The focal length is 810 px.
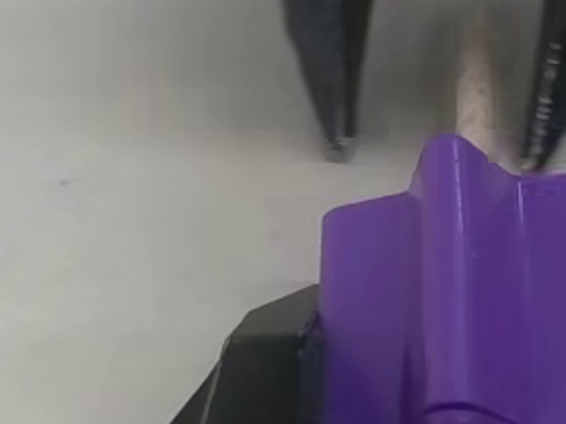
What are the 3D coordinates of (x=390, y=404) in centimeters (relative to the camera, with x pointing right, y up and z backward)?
(1.0, -1.8, -7.4)

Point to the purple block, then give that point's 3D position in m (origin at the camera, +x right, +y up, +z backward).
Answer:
(476, 313), at (0.017, -0.009, -0.071)

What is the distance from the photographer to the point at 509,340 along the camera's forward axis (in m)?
0.072

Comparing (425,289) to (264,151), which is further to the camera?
(264,151)

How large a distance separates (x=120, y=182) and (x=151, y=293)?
0.019m

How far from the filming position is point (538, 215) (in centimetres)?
8.0

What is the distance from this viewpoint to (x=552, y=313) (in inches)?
2.92

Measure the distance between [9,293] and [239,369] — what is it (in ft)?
0.167

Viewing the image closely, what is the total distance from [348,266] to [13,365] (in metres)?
0.048

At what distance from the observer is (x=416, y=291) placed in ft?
0.252

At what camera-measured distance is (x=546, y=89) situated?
10.2 centimetres

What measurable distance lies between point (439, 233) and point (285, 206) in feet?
0.130

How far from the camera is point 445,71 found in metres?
0.118

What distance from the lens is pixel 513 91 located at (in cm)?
11.5

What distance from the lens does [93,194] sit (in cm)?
11.8

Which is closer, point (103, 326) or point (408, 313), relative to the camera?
point (408, 313)

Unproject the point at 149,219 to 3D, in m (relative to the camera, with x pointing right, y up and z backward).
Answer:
(-0.018, -0.001, -0.114)
